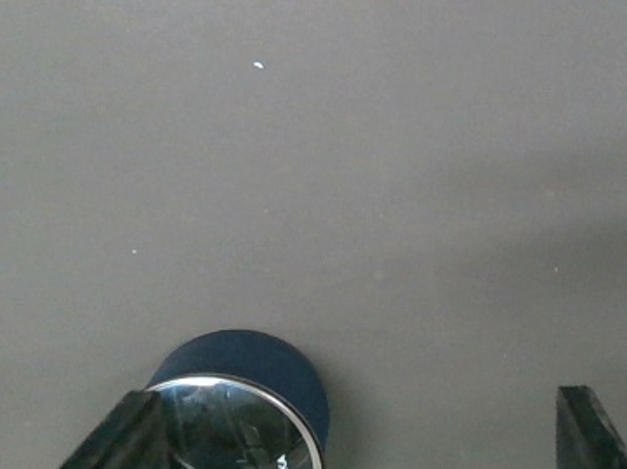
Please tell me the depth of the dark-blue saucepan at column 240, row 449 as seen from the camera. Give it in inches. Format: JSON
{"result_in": 21.3}
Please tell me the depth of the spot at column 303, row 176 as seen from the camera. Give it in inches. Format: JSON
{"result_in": 21.4}
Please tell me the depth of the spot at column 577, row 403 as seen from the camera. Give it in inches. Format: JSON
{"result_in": 5.4}
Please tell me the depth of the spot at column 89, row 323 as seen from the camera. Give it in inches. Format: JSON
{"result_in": 24.1}
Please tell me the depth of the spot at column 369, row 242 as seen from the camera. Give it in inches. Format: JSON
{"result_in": 21.9}
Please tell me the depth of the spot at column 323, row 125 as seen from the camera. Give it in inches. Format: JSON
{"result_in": 20.8}
